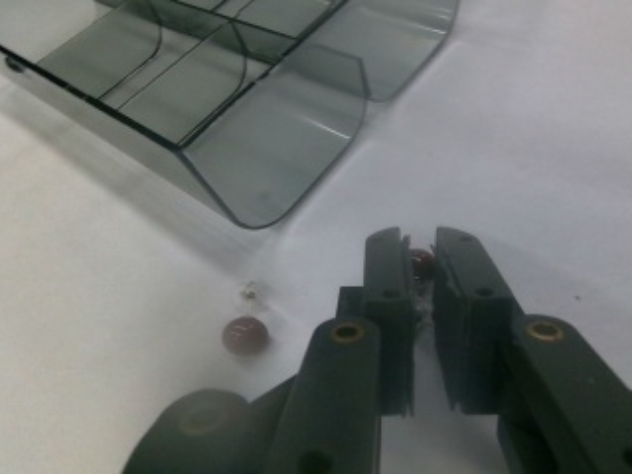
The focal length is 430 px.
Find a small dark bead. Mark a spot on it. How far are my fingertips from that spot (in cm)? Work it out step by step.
Where the fingertips would meet: at (414, 261), depth ≈ 11.2 cm
Small dark bead: at (245, 330), depth ≈ 10.7 cm
Forward = object depth - fingertip depth = 10.7 - 11.2 = -0.5 cm
Right of the fingertips ≈ -4.3 cm
Down from the fingertips ≈ 1.7 cm
Distance = √(forward² + right² + down²) = √((-0.5)² + (-4.3)² + 1.7²) = 4.7 cm
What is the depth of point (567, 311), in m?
0.106
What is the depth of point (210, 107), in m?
0.169
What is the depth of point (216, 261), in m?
0.132
